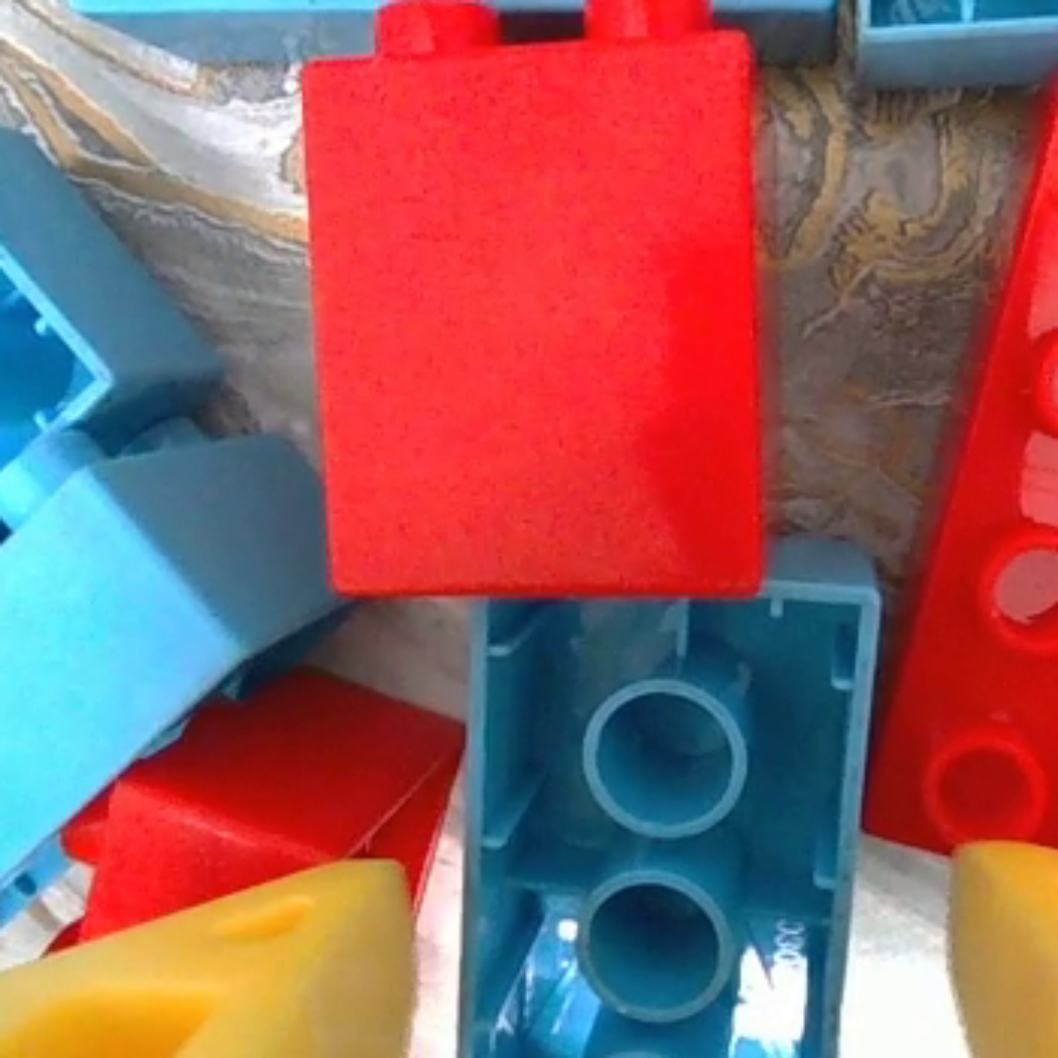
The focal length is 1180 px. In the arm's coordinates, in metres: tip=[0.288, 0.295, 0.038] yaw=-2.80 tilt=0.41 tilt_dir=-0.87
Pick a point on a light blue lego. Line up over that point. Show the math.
Light blue lego: pixel (158, 563)
Going straight down, the gripper lands at: (682, 907)
Error right in the picture ≈ -0.039 m
Error up in the picture ≈ 0.029 m
Picture right, in the arm's axes = (cos(yaw), sin(yaw)) = (cos(-2.80), sin(-2.80)) = (-0.942, -0.335)
Picture up, in the arm's axes = (-sin(yaw), cos(yaw)) = (0.335, -0.942)
Move = error right × picture right + error up × picture up = -0.039 × (-0.942, -0.335) + 0.029 × (0.335, -0.942) = (0.046, -0.014) m
Goal = tip + move = (0.288, 0.295) + (0.046, -0.014) = (0.334, 0.281) m
Length of the move = √(0.046² + (-0.014)²) = 0.048 m
Lined up before moving (within 0.02 m)? 0.048 ≥ 0.02, so no
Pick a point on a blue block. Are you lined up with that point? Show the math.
Blue block: pixel (669, 748)
Going straight down, the gripper lands at: (682, 907)
Error right in the picture ≈ -0.003 m
Error up in the picture ≈ 0.010 m
Picture right, in the arm's axes = (cos(yaw), sin(yaw)) = (cos(-2.80), sin(-2.80)) = (-0.942, -0.335)
Picture up, in the arm's axes = (-sin(yaw), cos(yaw)) = (0.335, -0.942)
Move = error right × picture right + error up × picture up = -0.003 × (-0.942, -0.335) + 0.010 × (0.335, -0.942) = (0.006, -0.008) m
Goal = tip + move = (0.288, 0.295) + (0.006, -0.008) = (0.294, 0.287) m
Length of the move = √(0.006² + (-0.008)²) = 0.010 m
Lined up (within 0.02 m)? 0.010 < 0.02, so yes
